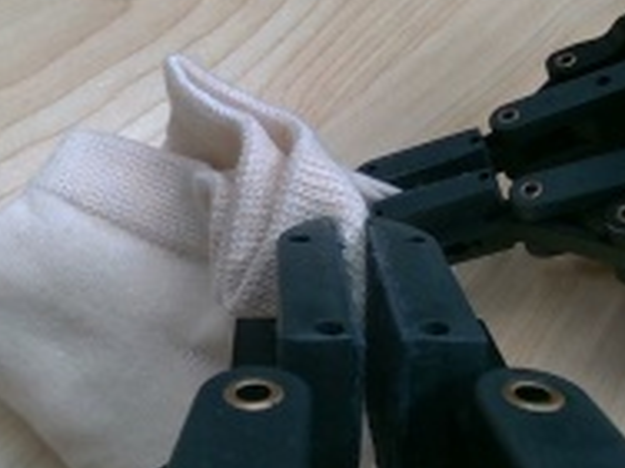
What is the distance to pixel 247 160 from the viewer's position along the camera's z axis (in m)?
0.107

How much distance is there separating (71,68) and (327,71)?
0.083 metres

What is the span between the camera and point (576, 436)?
0.063 metres

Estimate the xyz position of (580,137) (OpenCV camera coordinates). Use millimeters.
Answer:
(66, -24, 182)

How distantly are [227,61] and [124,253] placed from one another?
124 mm

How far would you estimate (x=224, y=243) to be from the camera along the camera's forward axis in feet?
0.355

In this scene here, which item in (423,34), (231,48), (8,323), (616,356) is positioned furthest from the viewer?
(423,34)

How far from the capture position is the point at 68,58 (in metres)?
0.210

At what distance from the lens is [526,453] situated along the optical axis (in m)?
0.062

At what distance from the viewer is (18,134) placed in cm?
18.8

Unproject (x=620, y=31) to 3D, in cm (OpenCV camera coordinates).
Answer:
(7.5, -5.0, 18.0)

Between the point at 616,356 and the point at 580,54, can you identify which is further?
the point at 616,356

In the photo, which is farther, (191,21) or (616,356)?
(191,21)

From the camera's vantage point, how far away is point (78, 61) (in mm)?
210

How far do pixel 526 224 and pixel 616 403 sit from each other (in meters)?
0.069

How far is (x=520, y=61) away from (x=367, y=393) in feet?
0.731

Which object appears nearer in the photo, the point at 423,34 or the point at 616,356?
the point at 616,356

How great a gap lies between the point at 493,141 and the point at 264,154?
94mm

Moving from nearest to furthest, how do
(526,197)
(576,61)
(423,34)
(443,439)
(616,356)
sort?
(443,439) < (526,197) < (576,61) < (616,356) < (423,34)

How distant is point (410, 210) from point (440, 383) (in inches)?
3.99

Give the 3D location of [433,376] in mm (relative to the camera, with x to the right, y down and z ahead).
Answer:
(12, 15, 75)

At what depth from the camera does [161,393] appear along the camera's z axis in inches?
4.69

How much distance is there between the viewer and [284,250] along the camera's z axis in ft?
0.307
